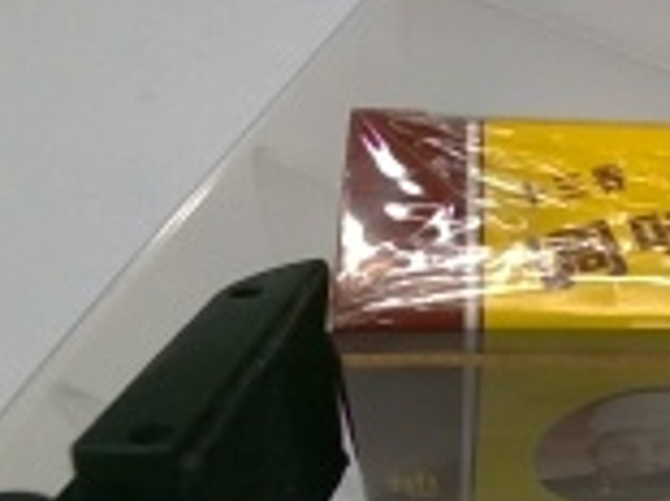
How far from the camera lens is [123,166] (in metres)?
0.253

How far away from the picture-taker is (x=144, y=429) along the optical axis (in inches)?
2.79

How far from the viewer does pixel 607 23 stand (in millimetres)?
229

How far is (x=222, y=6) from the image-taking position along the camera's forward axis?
28.3 centimetres

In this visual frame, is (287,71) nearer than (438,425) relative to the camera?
No

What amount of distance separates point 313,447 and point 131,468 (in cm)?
2.4

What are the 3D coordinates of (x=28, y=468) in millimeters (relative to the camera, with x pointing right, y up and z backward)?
(-42, -31, -148)

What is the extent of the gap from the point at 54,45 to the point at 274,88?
60 mm

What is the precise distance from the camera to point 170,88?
266 mm

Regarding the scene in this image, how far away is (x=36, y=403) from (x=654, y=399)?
98mm

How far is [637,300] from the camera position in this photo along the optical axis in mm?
73

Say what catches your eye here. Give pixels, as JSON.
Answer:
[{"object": "wrapped box", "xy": [654, 360]}]

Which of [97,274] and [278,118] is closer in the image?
[278,118]

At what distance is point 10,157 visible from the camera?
25.7 centimetres

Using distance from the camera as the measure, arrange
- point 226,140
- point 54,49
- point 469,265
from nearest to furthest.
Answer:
point 469,265 → point 226,140 → point 54,49

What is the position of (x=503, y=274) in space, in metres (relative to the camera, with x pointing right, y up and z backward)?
(0.014, -0.002, -0.076)

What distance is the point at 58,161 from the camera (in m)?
0.254
